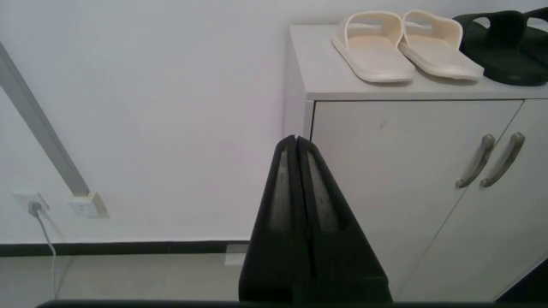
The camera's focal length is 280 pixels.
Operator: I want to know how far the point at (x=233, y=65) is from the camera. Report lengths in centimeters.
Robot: 50.8 cm.
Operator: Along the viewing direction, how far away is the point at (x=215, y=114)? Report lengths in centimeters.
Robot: 56.4 cm.
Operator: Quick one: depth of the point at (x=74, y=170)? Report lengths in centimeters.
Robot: 63.3 cm.
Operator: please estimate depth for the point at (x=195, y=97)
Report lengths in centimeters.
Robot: 54.1 cm.
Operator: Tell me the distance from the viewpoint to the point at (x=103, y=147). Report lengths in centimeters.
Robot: 60.3 cm.
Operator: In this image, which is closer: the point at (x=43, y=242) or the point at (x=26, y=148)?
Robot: The point at (x=26, y=148).
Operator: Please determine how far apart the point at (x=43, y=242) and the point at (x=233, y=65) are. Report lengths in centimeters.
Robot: 77.5 cm.
